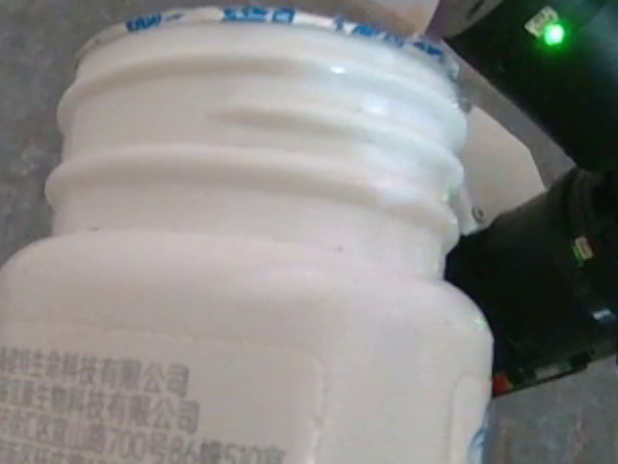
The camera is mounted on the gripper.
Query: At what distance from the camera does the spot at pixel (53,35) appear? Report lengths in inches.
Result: The spot at pixel (53,35) sits about 20.2 in away.
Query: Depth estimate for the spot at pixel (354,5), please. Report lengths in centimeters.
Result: 68.8 cm or so.
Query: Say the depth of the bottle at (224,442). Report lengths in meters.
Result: It's about 0.052 m away.
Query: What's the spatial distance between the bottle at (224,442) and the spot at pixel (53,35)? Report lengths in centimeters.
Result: Looks like 50.8 cm.
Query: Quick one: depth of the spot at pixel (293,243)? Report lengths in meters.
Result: Looks like 0.059 m.
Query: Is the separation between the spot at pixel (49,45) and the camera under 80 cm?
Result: yep
